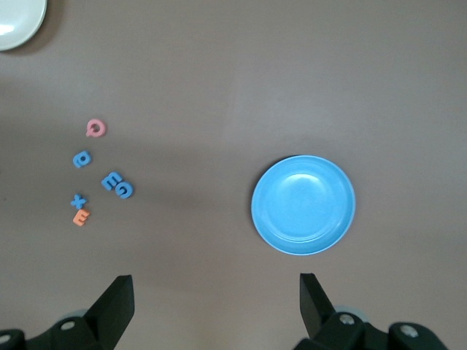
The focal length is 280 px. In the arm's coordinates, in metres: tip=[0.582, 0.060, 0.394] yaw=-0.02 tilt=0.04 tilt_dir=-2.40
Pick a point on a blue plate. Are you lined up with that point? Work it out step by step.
Blue plate: at (303, 196)
Going straight down, the gripper lands at: (233, 177)
Error right in the image ≈ 0.138 m
Error up in the image ≈ -0.038 m
Image right, in the arm's axes = (cos(yaw), sin(yaw)) = (cos(-0.02), sin(-0.02)) = (1.000, -0.020)
Image up, in the arm's axes = (-sin(yaw), cos(yaw)) = (0.020, 1.000)
Move = error right × image right + error up × image up = 0.138 × (1.000, -0.020) + (-0.038) × (0.020, 1.000) = (0.137, -0.041) m
Target = tip + move = (0.582, 0.060) + (0.137, -0.041) = (0.719, 0.019) m
Distance to move = √(0.137² + (-0.041)²) = 0.143 m
Lined up (within 0.02 m)? 0.143 ≥ 0.02, so no
